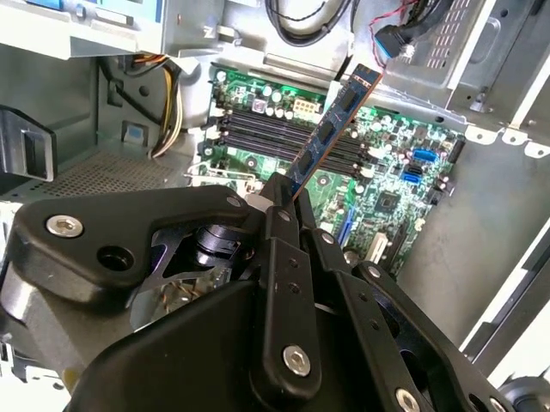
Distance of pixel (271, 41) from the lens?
30.4 centimeters or so.

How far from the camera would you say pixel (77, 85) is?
It's 28.3 centimeters away.

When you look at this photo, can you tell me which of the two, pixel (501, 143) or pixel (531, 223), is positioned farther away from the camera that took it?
Farther: pixel (501, 143)

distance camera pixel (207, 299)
7.6 centimeters, roughly.

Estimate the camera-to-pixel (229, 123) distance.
Maybe 31.7 centimeters.

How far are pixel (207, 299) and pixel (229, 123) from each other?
They're about 26.1 centimeters apart.

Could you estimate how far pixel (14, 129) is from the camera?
I'd say 18.7 centimeters.

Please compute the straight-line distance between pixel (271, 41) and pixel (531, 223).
~25.2 centimeters

